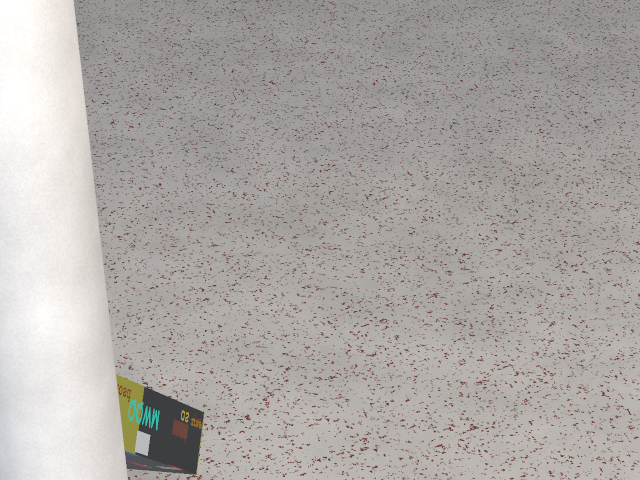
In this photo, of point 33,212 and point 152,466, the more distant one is point 152,466.
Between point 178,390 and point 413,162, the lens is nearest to point 178,390.
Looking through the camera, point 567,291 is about 1.32 m away.
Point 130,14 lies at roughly 1.82 m from the camera.
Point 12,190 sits 0.56 m from the camera.
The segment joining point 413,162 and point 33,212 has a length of 0.98 m.
